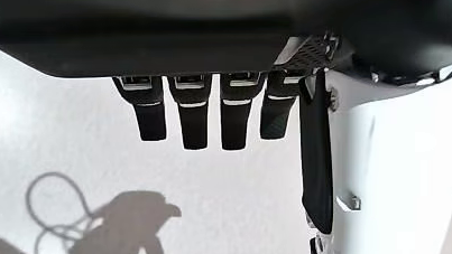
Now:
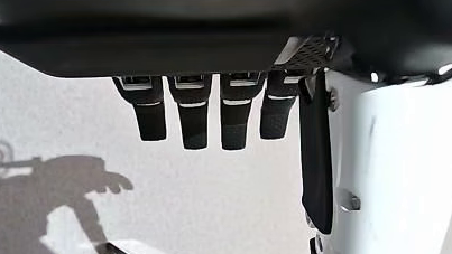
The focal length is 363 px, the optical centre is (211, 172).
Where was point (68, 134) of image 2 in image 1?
[178, 179]
